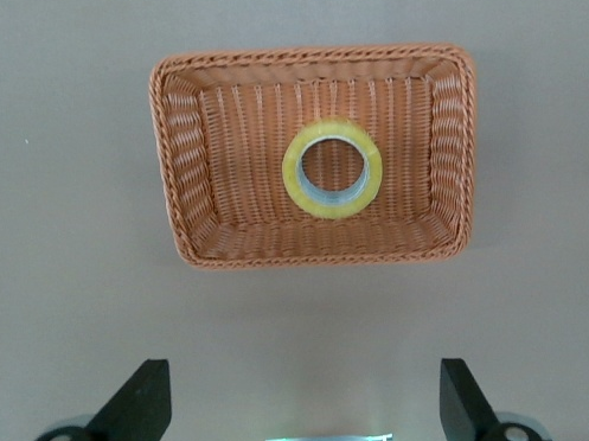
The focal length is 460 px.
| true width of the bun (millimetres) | Bun not found. |
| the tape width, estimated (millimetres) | 111 |
